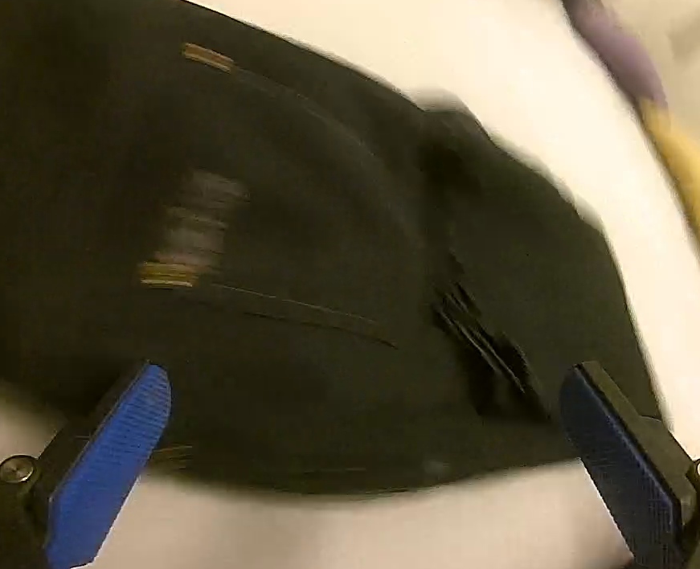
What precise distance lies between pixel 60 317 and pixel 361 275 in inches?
5.44

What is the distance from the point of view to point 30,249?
0.140m

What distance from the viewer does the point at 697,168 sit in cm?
102.7

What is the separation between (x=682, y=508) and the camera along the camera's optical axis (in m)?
0.066

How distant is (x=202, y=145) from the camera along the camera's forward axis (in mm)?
197

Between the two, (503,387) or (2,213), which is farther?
(503,387)

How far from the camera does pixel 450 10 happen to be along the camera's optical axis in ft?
2.099

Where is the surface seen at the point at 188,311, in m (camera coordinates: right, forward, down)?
(-0.058, 0.173, 0.010)

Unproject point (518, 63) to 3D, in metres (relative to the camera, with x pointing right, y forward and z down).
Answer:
(0.273, 0.716, -0.351)

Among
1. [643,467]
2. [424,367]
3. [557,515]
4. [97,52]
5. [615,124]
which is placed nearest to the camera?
[643,467]

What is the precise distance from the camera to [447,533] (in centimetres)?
27.1

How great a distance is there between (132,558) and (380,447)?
0.382 feet

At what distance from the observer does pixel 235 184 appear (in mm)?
204

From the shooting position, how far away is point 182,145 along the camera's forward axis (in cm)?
19.0

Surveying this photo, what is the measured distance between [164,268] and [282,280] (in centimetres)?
5.1

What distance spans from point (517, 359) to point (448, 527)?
0.111 metres

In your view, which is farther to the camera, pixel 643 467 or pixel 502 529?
pixel 502 529

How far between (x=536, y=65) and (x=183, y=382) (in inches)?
32.60

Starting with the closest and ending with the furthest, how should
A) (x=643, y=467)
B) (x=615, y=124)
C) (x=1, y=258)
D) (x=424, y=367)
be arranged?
(x=643, y=467)
(x=1, y=258)
(x=424, y=367)
(x=615, y=124)

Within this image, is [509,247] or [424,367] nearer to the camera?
[424,367]

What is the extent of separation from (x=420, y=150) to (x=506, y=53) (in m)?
0.514

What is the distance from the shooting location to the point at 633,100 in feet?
3.819

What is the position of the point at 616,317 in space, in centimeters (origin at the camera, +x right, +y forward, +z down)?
(23.8, 40.3, 3.4)
